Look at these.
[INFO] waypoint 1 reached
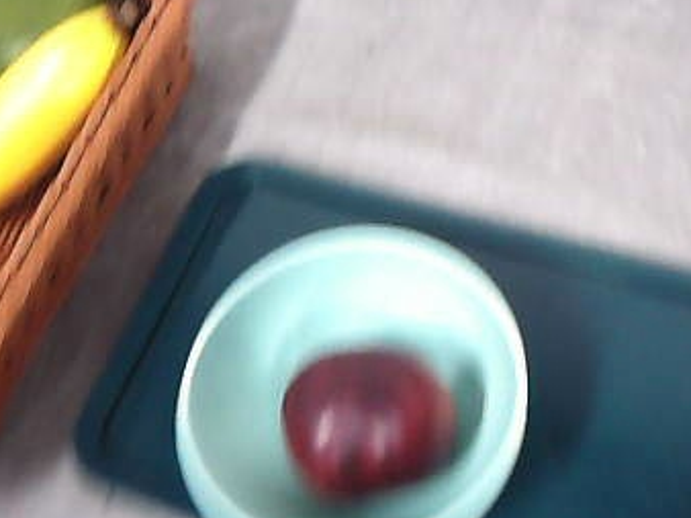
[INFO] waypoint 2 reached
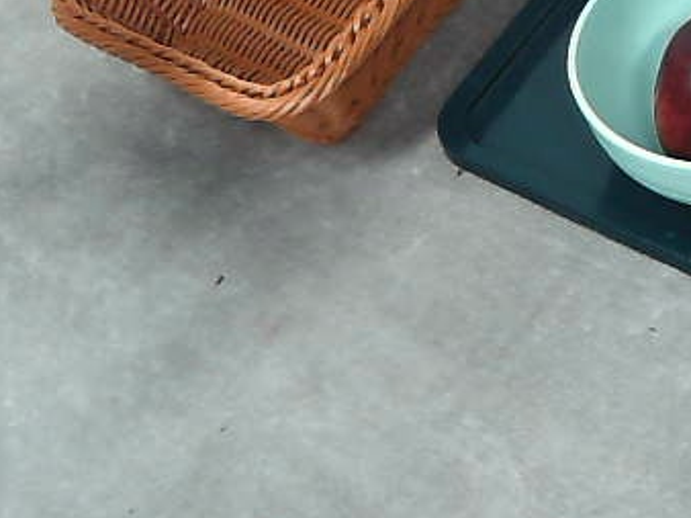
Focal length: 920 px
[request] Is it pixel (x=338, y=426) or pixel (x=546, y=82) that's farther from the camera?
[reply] pixel (x=546, y=82)
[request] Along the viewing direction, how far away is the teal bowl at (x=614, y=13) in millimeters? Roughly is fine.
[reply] 375
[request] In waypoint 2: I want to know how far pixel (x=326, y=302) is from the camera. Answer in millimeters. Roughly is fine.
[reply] 408
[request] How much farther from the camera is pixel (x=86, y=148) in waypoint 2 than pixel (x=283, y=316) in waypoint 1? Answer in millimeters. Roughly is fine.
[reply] 169
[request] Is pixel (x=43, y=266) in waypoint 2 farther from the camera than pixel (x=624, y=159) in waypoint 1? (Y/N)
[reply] Y
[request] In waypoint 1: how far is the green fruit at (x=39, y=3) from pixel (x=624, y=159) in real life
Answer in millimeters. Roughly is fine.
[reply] 258
